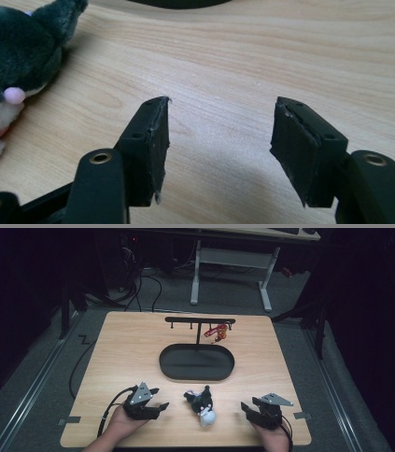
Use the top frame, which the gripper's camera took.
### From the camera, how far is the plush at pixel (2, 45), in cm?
14 cm

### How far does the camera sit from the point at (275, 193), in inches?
5 in

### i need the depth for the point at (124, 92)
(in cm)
16 cm

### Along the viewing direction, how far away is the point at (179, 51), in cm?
18 cm

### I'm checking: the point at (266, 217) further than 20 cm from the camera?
no

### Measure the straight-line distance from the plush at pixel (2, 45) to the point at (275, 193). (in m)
0.17 m

